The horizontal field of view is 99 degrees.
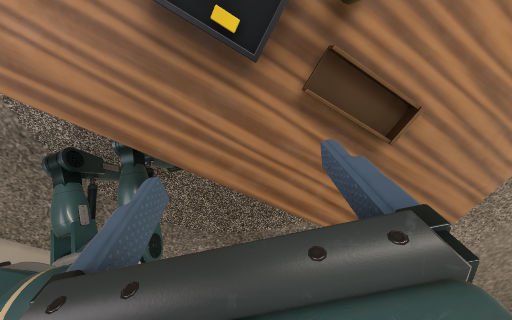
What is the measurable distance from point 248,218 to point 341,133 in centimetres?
124.0

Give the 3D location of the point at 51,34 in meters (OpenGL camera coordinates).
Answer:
(-0.341, 0.209, -0.365)

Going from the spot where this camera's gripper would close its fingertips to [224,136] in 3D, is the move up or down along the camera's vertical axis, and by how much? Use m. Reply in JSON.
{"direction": "up", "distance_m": 0.058}

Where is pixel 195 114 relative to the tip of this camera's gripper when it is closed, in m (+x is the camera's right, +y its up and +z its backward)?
(-0.112, 0.100, -0.290)

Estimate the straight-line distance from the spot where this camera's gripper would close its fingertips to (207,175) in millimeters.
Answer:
372

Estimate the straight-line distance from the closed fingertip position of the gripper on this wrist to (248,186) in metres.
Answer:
0.382

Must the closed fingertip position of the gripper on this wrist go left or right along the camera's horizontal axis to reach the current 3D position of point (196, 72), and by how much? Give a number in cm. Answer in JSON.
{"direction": "left", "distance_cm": 10.0}

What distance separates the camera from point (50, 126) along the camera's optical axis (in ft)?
3.950

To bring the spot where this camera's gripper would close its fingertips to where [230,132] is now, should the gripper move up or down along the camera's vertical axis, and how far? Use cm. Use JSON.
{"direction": "up", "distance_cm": 6.6}

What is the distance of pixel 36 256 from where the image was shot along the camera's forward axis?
5.104ft

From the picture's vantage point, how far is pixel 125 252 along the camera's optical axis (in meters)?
0.103

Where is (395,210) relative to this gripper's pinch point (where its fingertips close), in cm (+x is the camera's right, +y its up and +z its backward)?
(6.0, -1.0, 7.3)

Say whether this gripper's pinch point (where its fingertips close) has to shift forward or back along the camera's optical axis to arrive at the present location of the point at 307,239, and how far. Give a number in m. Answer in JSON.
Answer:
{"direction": "back", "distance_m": 0.091}

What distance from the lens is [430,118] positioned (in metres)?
0.478

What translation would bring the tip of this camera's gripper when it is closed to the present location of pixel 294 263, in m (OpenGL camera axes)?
(0.020, -0.018, 0.097)

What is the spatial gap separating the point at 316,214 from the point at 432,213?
1.760ft

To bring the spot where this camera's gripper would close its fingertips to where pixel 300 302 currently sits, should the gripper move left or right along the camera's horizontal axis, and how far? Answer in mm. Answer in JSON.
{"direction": "right", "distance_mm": 20}

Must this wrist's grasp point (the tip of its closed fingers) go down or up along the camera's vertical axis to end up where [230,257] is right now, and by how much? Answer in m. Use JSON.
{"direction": "down", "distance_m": 0.019}

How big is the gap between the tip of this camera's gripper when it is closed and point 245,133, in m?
0.322

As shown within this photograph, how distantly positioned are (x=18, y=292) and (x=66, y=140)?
1183mm
